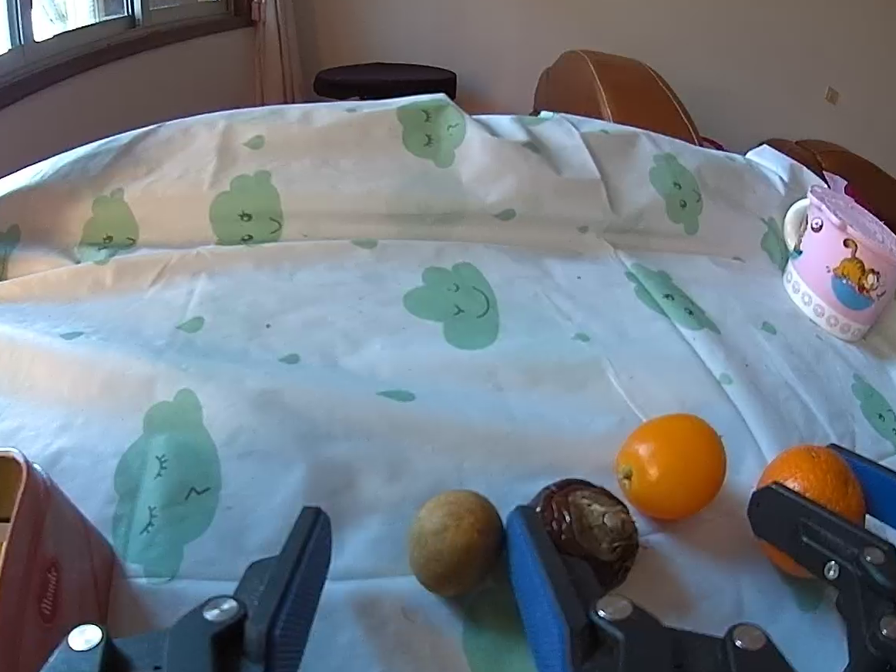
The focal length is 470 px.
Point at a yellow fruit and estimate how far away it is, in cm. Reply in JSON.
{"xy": [671, 465], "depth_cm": 12.9}
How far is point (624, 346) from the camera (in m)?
0.200
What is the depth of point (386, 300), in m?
0.216
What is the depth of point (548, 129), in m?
0.275
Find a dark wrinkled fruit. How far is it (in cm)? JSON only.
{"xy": [585, 521], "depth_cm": 12.1}
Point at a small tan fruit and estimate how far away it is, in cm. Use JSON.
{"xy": [458, 528], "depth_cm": 11.7}
